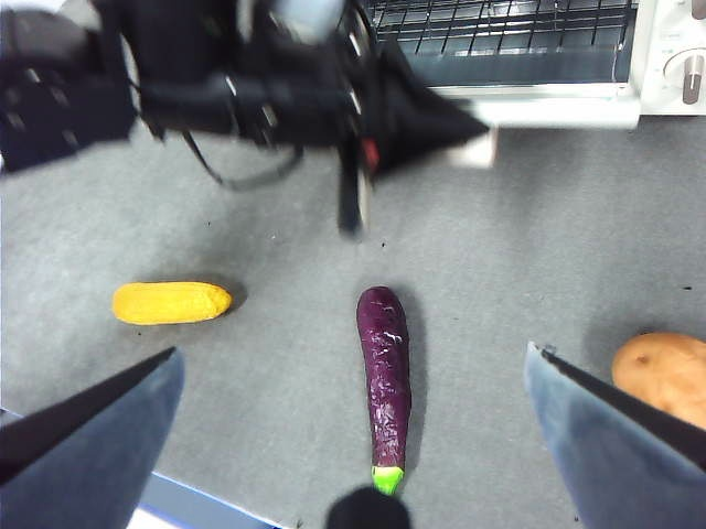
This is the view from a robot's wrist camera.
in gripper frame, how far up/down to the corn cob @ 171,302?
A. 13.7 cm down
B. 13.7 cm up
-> A
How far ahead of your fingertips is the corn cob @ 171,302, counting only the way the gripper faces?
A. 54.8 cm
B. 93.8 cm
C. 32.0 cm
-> C
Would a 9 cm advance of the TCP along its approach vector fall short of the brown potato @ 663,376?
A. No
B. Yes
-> B
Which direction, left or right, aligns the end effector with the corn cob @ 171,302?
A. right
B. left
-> B
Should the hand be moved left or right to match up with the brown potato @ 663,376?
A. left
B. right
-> B
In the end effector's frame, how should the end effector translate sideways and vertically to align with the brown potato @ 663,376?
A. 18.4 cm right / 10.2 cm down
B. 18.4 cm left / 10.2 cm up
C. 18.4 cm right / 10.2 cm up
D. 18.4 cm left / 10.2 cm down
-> A
